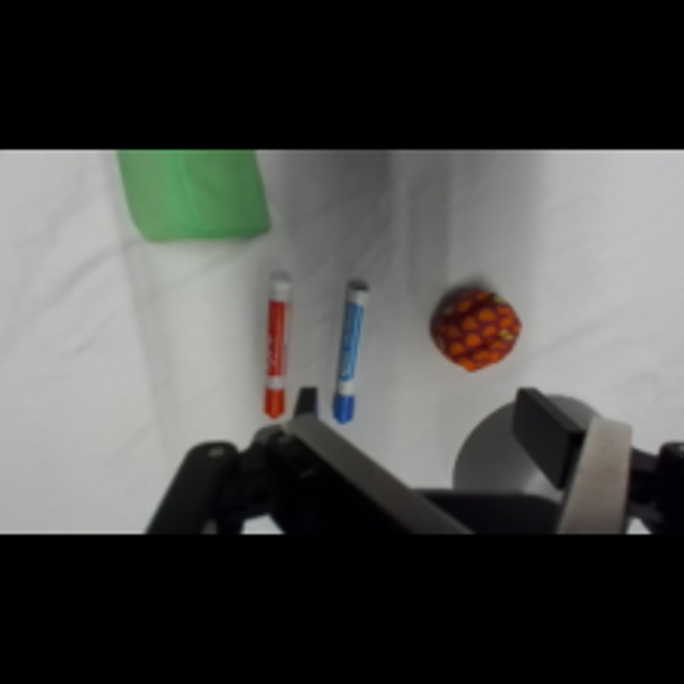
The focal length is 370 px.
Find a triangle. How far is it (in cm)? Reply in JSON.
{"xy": [196, 193], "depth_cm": 25.0}
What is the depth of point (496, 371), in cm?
34.9
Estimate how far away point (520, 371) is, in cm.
35.1
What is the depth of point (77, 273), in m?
0.294
